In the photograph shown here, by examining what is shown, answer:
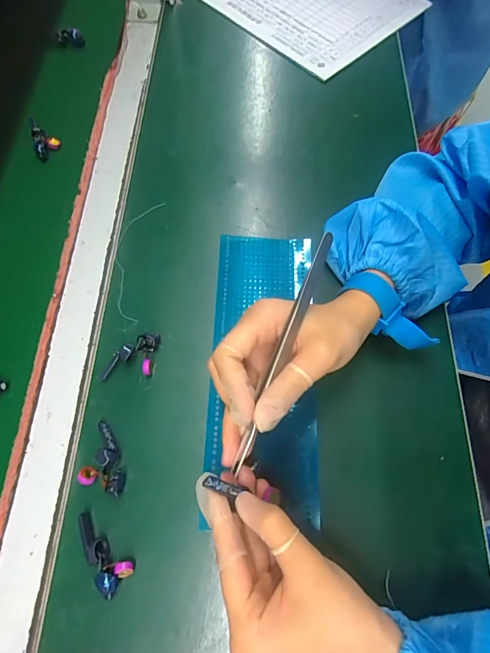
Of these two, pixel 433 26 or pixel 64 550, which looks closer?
pixel 64 550

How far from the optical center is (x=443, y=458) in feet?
0.936

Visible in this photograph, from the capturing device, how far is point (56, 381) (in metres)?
0.317

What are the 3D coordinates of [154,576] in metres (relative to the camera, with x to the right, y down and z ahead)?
(-0.061, 0.168, 0.264)

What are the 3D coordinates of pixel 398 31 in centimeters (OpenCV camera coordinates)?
(18.5, -35.6, 44.8)

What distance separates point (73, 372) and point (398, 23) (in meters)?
0.545

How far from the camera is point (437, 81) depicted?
26.12 inches

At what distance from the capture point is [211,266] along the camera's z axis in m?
0.353

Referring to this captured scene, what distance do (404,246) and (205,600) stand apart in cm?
27.9

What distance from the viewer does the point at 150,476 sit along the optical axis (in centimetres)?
28.6

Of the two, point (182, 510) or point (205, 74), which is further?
point (205, 74)

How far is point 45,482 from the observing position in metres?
0.287

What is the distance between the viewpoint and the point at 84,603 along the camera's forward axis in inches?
10.24

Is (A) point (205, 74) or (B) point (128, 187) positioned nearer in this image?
(B) point (128, 187)

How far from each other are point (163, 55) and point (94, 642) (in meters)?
0.568

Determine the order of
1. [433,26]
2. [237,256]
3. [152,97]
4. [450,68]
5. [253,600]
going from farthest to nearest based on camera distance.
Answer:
1. [450,68]
2. [433,26]
3. [152,97]
4. [237,256]
5. [253,600]

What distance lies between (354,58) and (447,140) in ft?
0.720

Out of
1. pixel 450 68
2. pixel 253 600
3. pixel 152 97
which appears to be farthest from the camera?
pixel 450 68

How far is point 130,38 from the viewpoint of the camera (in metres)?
0.463

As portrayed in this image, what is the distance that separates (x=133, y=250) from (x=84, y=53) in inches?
11.49

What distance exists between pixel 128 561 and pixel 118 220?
0.286m

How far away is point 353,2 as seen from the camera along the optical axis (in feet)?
1.504

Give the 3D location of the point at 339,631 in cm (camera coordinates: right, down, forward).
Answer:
(4.6, 14.8, 18.7)
